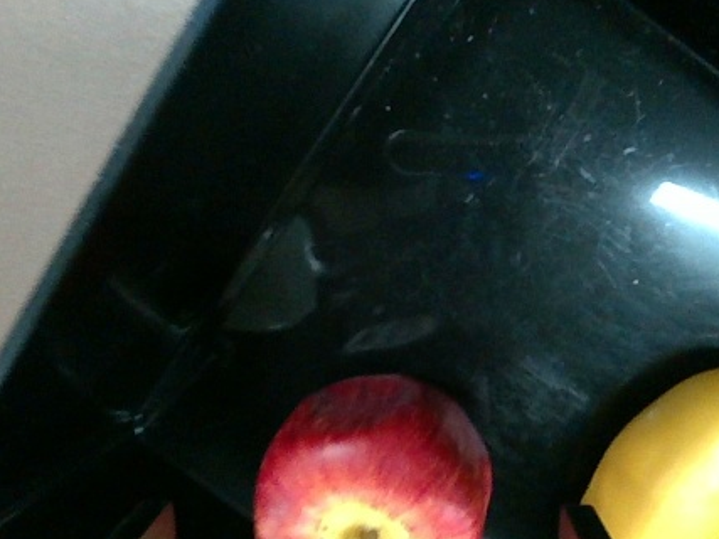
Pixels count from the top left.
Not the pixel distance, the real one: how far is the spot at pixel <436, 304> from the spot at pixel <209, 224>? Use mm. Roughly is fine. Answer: 79 millimeters
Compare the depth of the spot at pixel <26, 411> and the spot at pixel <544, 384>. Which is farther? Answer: The spot at pixel <544, 384>
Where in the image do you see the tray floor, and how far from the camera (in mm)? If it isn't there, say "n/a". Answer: <571, 238>, 209 millimeters
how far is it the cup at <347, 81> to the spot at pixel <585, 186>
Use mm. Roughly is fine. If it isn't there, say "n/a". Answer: n/a
